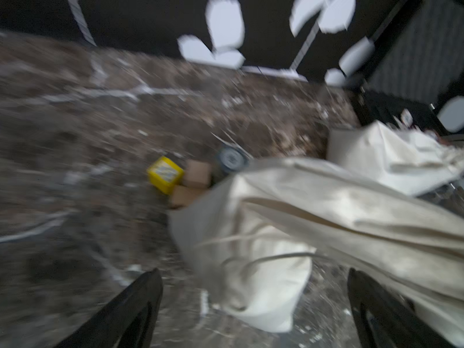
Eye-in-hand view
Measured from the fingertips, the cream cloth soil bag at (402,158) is 35.7 cm away.
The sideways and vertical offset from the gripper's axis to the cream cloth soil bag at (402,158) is 25.6 cm to the right and 4.9 cm down.
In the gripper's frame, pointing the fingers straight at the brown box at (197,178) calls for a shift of 7.3 cm to the left and 3.7 cm down.
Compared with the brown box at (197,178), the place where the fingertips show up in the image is lower.
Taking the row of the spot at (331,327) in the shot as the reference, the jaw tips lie above it.
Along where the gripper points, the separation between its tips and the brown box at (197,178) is 15.9 cm.
